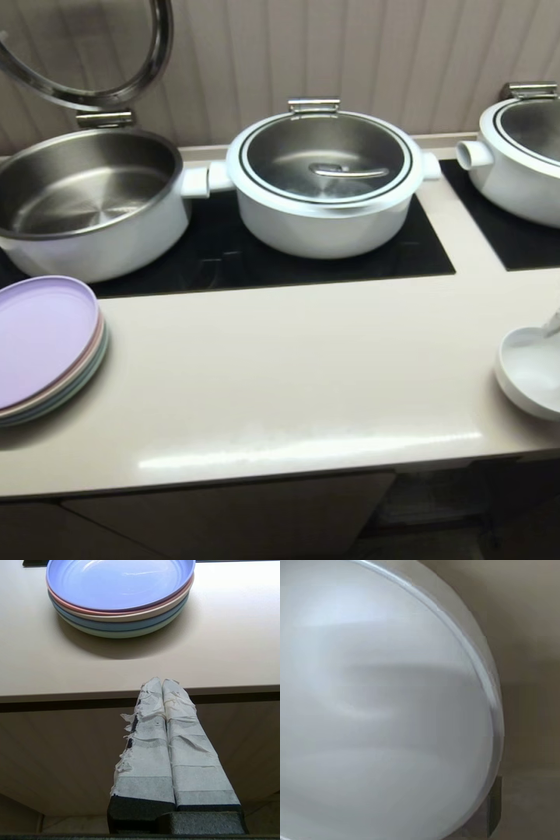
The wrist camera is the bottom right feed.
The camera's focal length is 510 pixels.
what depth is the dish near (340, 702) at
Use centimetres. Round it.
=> 20 cm.
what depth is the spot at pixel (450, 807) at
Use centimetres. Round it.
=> 17 cm.
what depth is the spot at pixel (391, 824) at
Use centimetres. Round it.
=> 18 cm.
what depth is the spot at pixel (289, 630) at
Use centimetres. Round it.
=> 19 cm.
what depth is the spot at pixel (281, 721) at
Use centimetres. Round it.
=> 20 cm.
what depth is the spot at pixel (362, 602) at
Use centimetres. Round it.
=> 19 cm.
